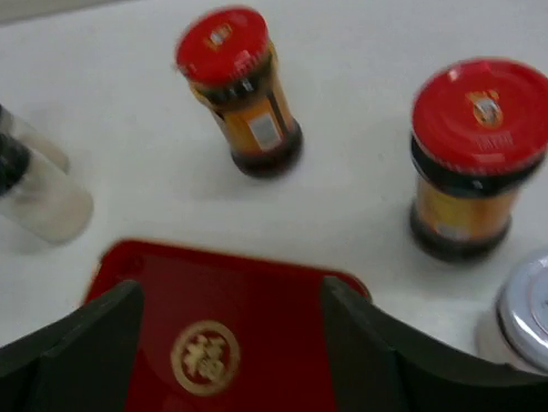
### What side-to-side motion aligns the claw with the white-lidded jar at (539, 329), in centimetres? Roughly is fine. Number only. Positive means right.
14

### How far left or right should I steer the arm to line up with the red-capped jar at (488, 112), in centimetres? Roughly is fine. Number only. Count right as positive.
12

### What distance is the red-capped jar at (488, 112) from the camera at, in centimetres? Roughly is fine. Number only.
21

